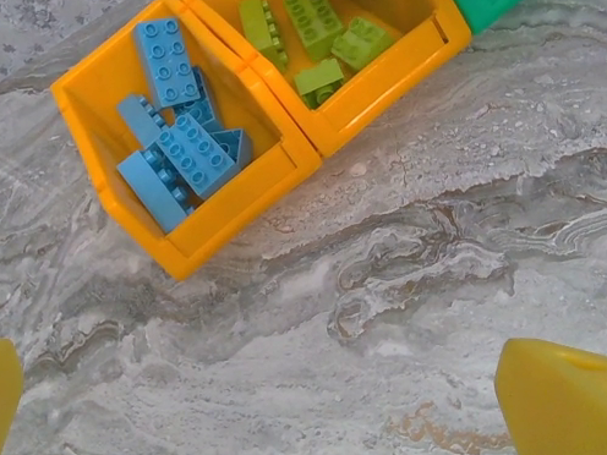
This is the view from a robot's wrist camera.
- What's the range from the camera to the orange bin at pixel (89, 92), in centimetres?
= 37.7
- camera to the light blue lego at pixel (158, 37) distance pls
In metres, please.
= 0.351
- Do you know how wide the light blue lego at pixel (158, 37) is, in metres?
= 0.034
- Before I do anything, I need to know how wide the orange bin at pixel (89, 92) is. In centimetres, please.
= 11.9
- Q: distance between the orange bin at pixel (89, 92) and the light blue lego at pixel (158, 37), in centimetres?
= 7.3
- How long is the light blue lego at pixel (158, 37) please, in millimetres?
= 61
